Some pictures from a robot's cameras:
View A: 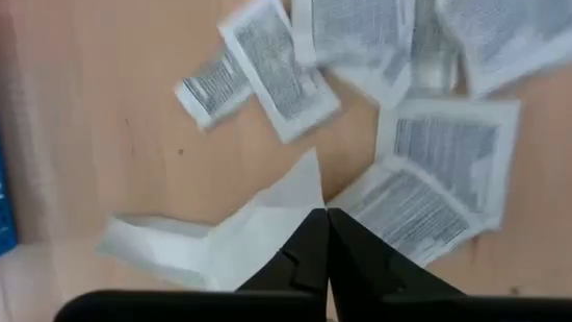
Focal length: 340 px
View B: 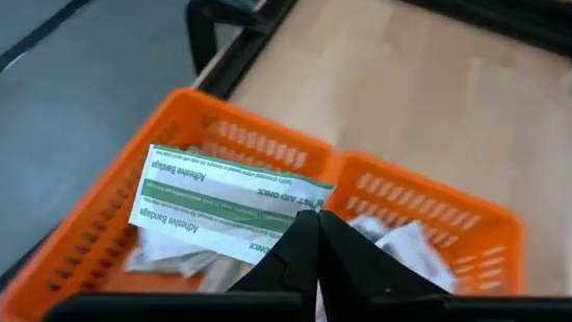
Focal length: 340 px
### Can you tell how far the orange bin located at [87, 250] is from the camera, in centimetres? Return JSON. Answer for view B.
{"answer_cm": 18.1}

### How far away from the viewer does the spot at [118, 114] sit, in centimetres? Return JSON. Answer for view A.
{"answer_cm": 17.8}

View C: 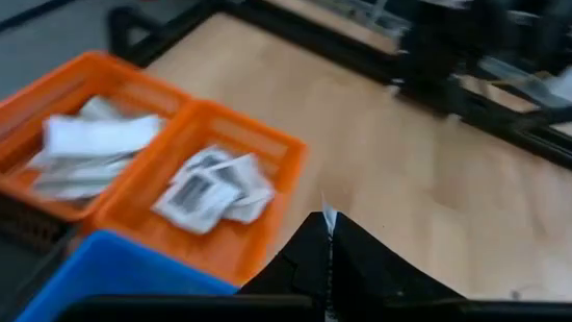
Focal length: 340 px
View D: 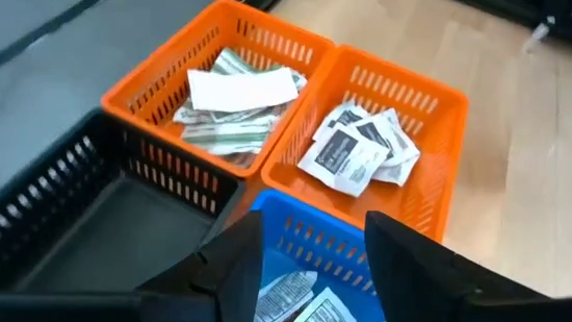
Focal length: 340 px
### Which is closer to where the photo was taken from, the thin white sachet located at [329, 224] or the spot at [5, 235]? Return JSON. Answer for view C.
{"answer": "thin white sachet located at [329, 224]"}

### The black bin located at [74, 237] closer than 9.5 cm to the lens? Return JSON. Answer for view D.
{"answer": false}

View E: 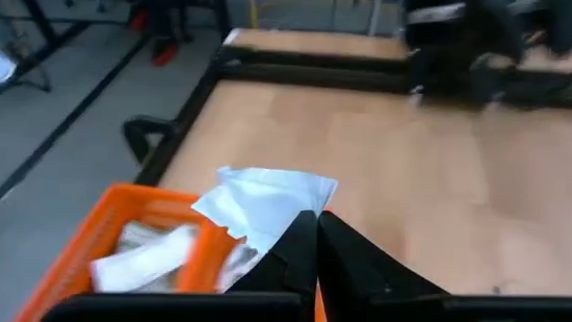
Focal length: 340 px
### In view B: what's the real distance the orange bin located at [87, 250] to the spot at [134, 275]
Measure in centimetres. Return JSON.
{"answer_cm": 3.5}

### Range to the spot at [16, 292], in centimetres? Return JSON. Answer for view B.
{"answer_cm": 14.6}

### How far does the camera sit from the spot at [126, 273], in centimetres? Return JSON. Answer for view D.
{"answer_cm": 20.9}

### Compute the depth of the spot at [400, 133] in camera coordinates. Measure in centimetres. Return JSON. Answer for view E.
{"answer_cm": 45.2}

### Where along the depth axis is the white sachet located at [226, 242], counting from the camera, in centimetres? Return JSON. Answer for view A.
{"answer_cm": 16.5}

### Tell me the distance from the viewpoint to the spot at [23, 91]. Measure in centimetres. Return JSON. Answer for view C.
{"answer_cm": 26.3}

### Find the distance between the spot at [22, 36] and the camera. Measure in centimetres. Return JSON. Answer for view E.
{"answer_cm": 207.9}

